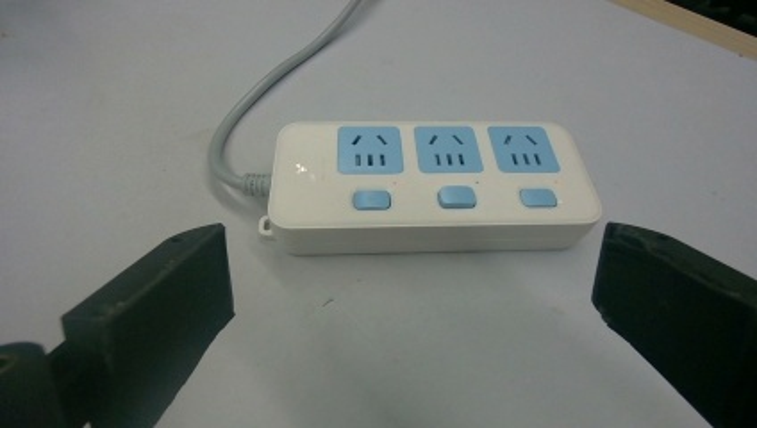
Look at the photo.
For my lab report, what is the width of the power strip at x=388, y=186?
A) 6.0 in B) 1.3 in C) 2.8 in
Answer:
C
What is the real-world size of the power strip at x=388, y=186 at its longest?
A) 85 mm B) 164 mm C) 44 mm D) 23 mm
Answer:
B
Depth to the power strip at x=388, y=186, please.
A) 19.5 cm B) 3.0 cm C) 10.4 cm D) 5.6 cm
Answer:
A
